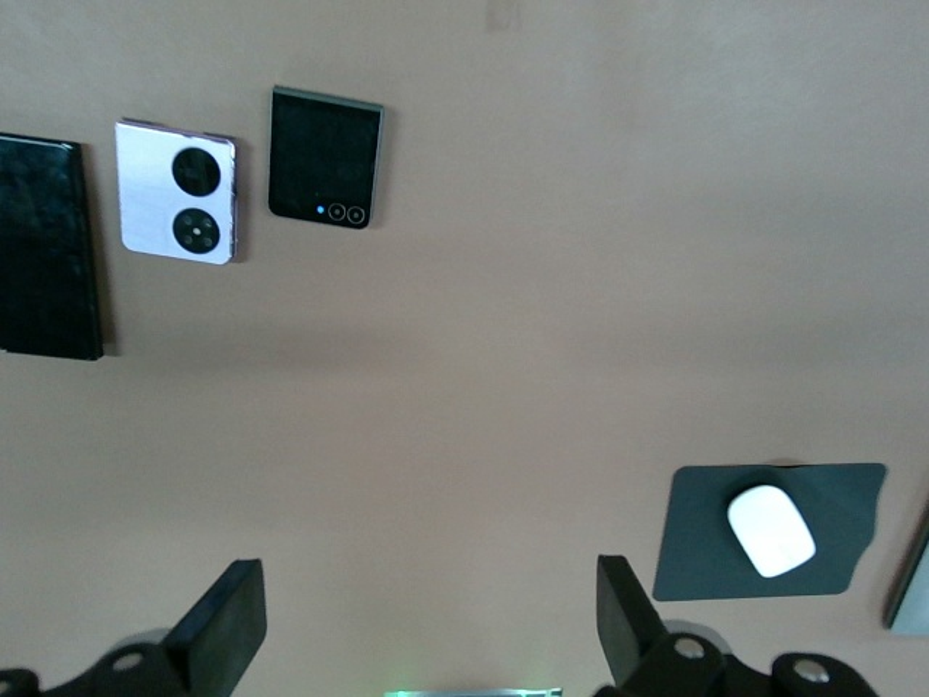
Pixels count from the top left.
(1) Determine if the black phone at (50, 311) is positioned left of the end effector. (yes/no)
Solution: yes
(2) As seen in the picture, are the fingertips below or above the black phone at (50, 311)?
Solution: below
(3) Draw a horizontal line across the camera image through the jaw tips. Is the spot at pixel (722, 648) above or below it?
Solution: below
